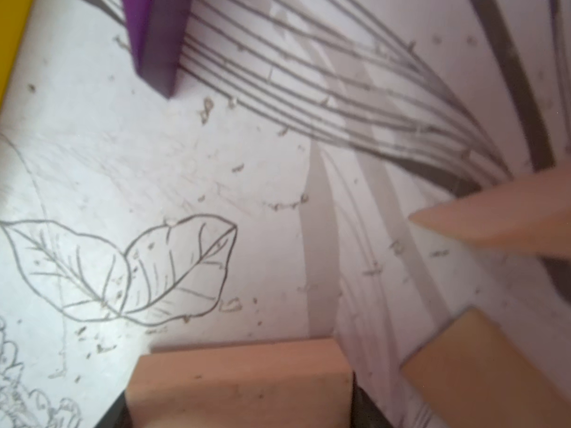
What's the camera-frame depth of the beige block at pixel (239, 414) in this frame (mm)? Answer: 82
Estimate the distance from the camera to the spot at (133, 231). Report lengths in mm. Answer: 85
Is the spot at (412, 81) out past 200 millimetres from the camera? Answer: No.
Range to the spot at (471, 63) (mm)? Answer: 93
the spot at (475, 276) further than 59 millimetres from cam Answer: Yes.
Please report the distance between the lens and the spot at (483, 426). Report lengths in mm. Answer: 100
